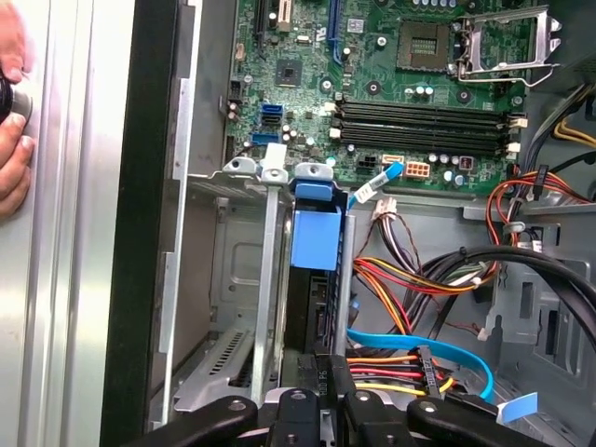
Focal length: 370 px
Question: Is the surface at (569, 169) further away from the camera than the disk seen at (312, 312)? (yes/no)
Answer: yes

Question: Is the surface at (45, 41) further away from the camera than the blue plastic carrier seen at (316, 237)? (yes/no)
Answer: yes

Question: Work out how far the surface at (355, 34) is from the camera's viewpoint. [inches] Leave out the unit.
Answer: 12.0

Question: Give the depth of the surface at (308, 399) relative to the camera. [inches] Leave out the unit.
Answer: 4.2

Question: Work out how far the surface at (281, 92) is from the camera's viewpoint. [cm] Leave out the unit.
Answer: 30.6

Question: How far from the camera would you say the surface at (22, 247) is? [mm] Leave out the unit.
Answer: 333

